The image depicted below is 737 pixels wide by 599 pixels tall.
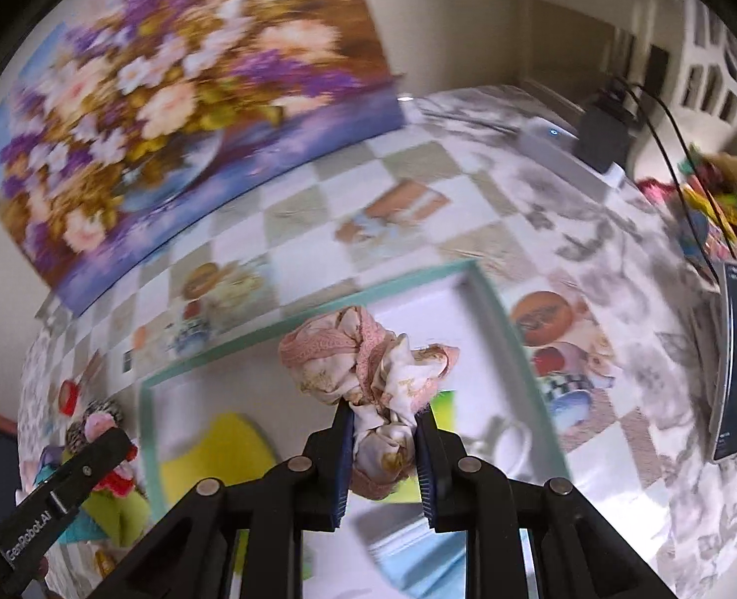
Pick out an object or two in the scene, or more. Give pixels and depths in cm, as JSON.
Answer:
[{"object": "bunched pink floral cloth", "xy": [365, 369], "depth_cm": 11.5}, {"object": "light blue mask", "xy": [420, 567], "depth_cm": 12.0}]

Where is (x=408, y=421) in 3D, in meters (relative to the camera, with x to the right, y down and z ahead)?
(0.014, 0.043, 0.100)

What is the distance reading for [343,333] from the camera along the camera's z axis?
0.404ft

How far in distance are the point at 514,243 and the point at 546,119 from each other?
233 millimetres

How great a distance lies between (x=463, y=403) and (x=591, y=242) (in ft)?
0.59

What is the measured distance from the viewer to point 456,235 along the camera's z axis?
0.24 meters

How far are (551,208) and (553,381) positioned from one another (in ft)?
0.51

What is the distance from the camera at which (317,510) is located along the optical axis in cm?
6.0

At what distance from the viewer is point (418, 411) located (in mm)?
106

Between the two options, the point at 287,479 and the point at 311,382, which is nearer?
the point at 287,479

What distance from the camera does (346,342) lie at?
120 mm

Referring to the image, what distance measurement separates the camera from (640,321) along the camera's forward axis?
16.9 centimetres

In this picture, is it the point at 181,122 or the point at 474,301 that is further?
the point at 181,122

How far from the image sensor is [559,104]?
0.31 meters

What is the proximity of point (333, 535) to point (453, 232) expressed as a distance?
24.3cm

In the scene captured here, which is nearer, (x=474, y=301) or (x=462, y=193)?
(x=474, y=301)

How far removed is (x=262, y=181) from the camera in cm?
32.6

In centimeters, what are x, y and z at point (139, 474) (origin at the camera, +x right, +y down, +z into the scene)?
(-23.2, 16.5, 20.1)
